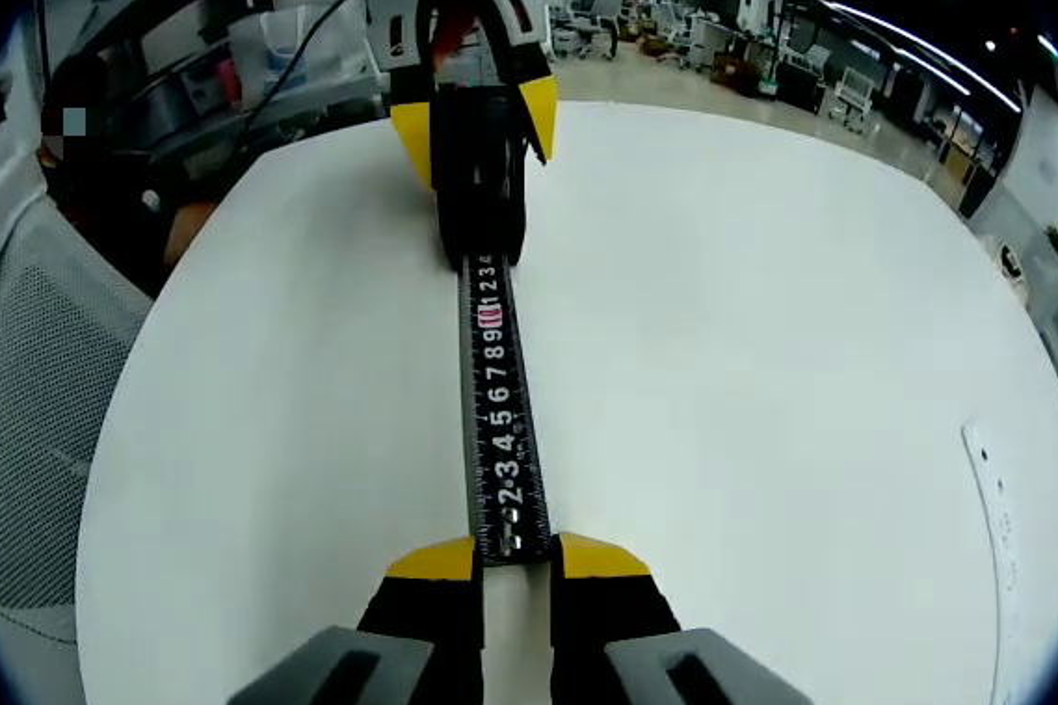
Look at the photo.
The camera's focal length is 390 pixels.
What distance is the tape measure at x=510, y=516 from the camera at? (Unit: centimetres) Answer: 11.8
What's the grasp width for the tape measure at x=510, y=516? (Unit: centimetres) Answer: 2.4
